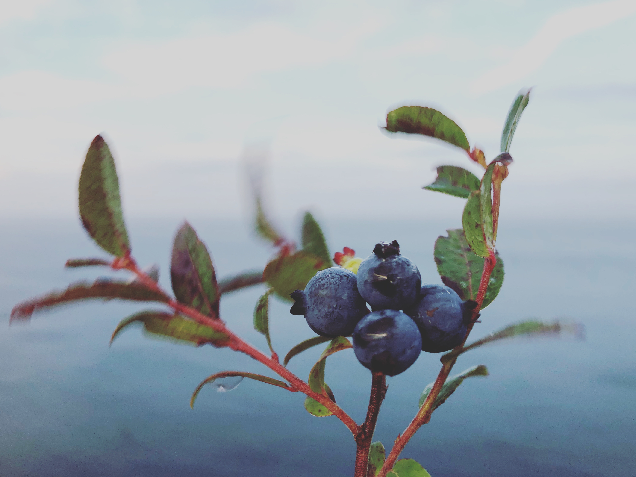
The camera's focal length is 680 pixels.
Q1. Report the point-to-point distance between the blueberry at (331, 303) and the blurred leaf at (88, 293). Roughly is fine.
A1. 3 cm

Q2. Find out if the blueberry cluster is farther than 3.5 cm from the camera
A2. yes

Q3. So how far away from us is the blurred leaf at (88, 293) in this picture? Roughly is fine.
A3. 8 cm

